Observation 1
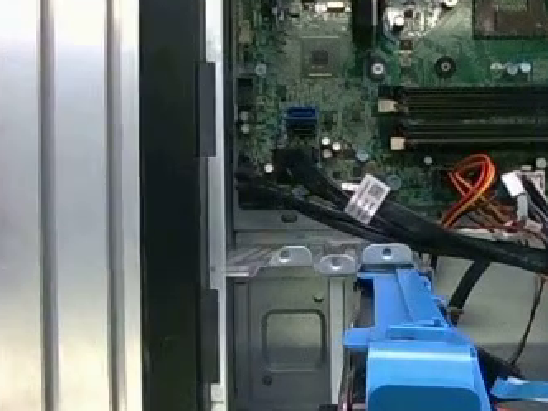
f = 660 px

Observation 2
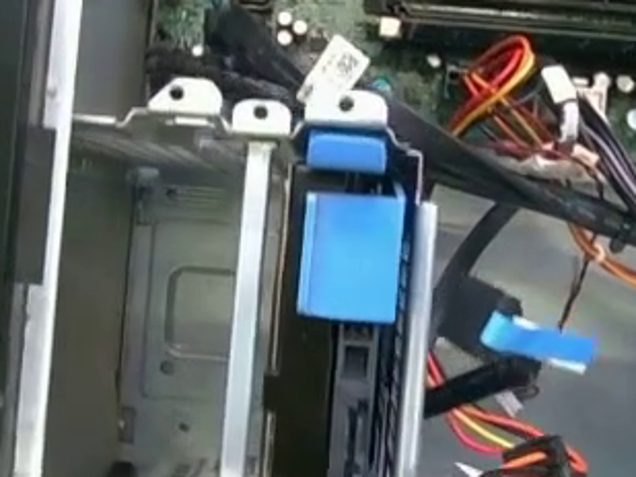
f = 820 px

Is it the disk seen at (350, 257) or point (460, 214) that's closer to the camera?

Of the disk seen at (350, 257) and point (460, 214), the lower depth value goes to the disk seen at (350, 257).

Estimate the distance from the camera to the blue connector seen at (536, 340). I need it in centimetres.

The blue connector seen at (536, 340) appears at a camera distance of 15.7 cm.

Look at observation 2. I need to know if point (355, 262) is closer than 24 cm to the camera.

yes

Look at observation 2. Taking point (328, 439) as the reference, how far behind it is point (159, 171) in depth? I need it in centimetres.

The extra depth of point (159, 171) over point (328, 439) is 14.8 cm.

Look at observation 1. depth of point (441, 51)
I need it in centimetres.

Point (441, 51) is at a depth of 36.3 cm.

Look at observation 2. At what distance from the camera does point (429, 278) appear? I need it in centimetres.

By my estimate, point (429, 278) is 18.4 cm from the camera.

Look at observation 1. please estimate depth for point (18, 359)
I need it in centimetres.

The picture puts point (18, 359) at a depth of 41.3 cm.

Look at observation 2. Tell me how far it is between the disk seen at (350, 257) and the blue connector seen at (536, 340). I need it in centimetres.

The distance of the disk seen at (350, 257) from the blue connector seen at (536, 340) is about 4.1 cm.

